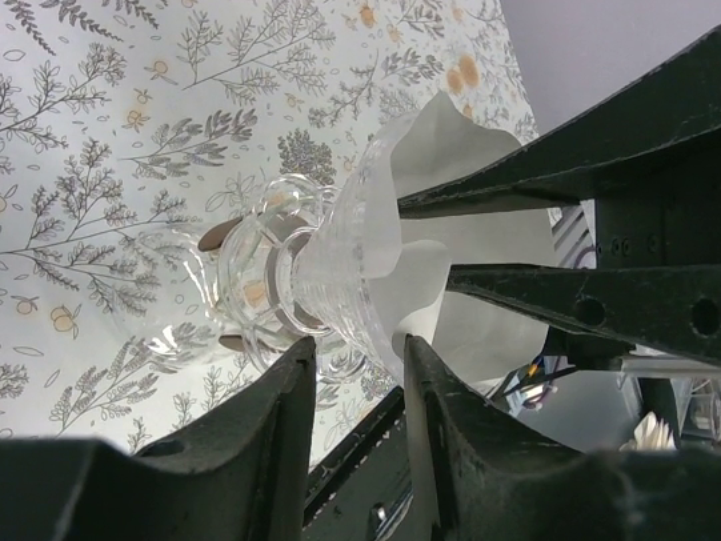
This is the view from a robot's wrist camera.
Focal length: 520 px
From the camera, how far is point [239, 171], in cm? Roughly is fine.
Around 37 cm.
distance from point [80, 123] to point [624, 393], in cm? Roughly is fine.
That's roughly 88 cm.
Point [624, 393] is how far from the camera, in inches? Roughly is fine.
34 in from the camera.
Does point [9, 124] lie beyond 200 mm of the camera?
yes
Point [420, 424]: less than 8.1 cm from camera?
no
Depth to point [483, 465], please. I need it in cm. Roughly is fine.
About 6 cm.
